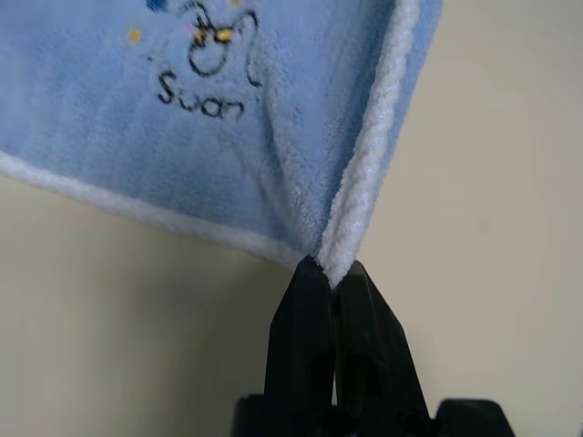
estimated depth of the point at (440,316) (cm) ... 15.5
distance from camera to the point at (361,230) (cm) ... 10.2
farther from camera (the point at (125,151) vs the point at (448,414)) ... point at (125,151)
the point at (379,342) distance from lens (cm) ... 7.6
the point at (181,142) depth (from camera) (cm) ... 12.9
